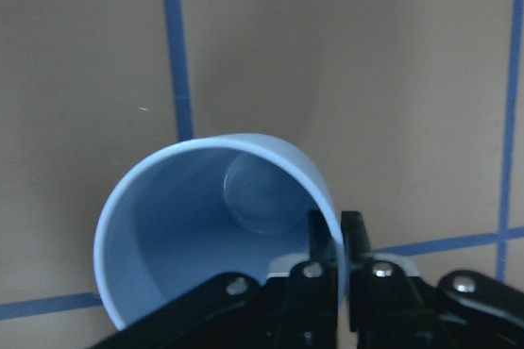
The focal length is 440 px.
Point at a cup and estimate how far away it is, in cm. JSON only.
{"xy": [207, 207], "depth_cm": 22.3}
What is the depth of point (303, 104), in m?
0.28
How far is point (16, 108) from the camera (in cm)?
25.4
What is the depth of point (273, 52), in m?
0.27
